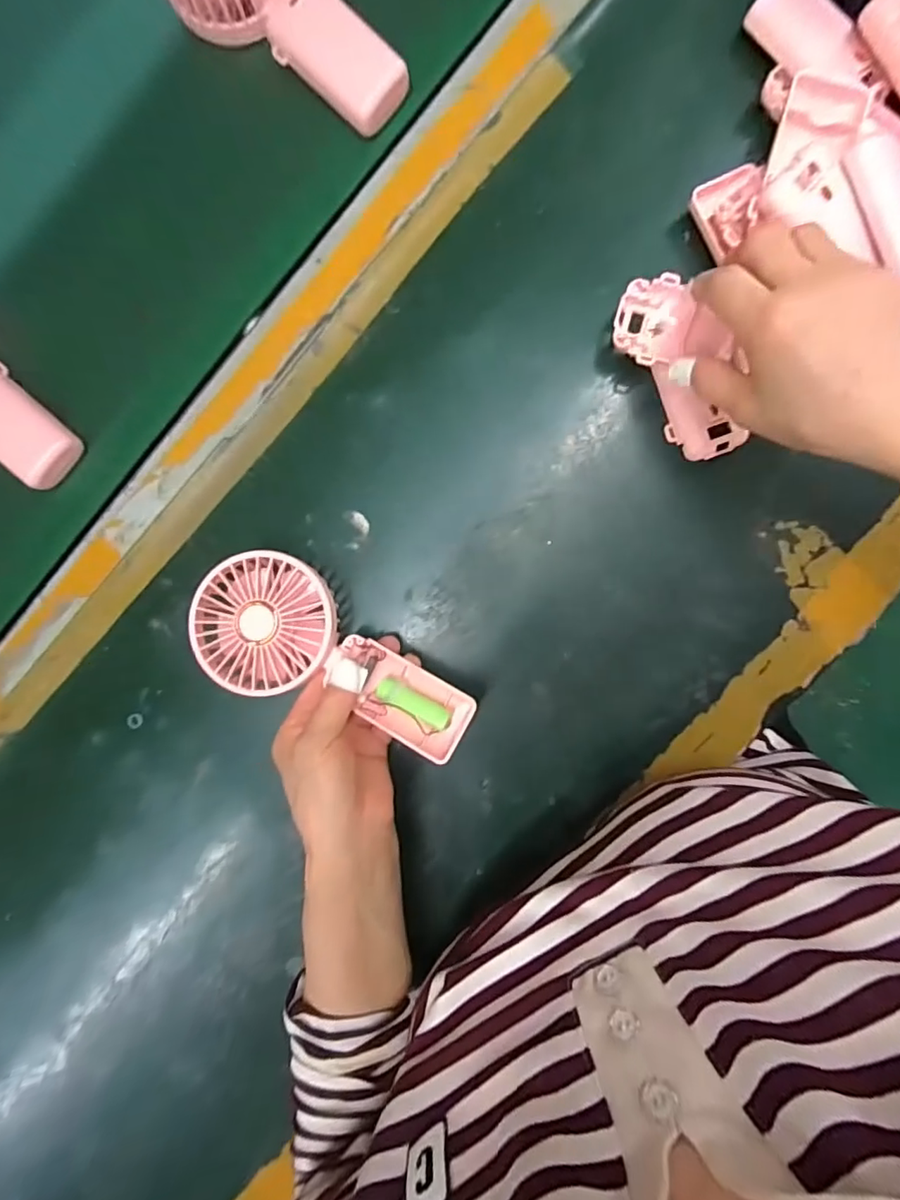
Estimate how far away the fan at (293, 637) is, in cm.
34.2
